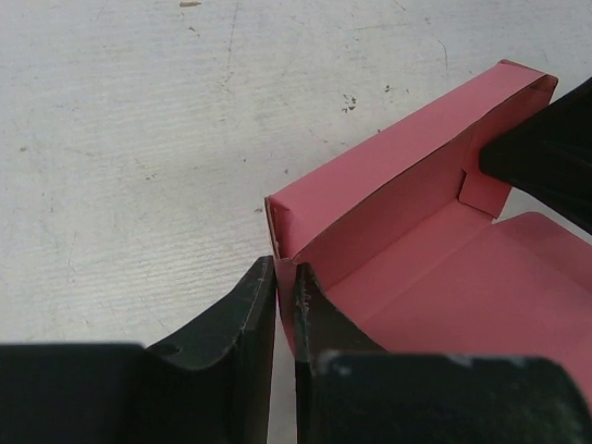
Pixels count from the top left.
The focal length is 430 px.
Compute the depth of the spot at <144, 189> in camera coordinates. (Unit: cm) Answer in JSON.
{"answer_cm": 22.1}
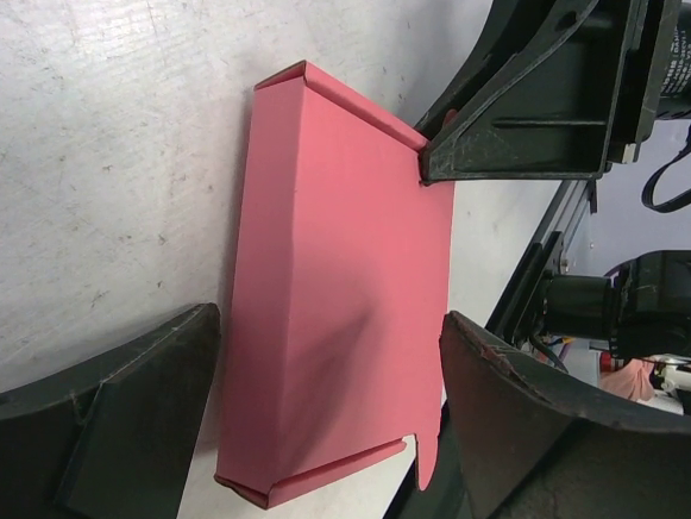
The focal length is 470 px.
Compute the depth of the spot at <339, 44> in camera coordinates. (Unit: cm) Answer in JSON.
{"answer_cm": 20.1}
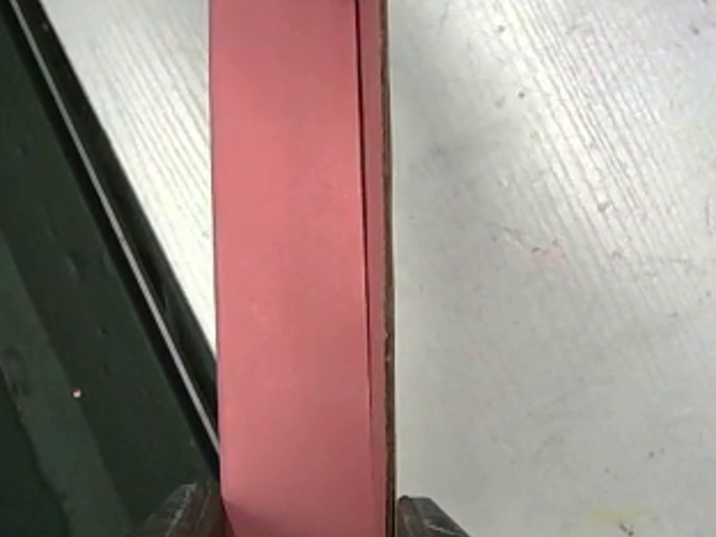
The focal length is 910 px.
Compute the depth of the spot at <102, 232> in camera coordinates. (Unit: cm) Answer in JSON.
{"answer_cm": 34.3}
